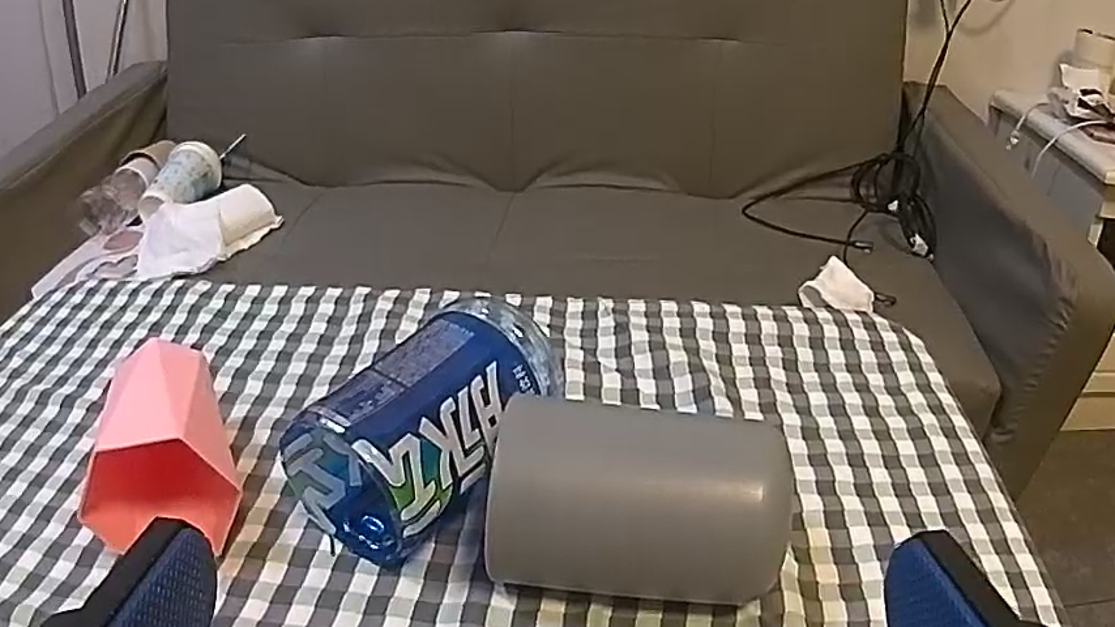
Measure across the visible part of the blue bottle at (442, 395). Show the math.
Physical size: about 12.1 cm
Opposite edges: (318, 520), (524, 314)
Size in the image = sqrt((524 - 318)^2 + (520 - 314)^2) = 291 px
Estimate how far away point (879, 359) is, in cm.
42.9
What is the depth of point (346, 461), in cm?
27.3
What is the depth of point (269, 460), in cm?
35.2
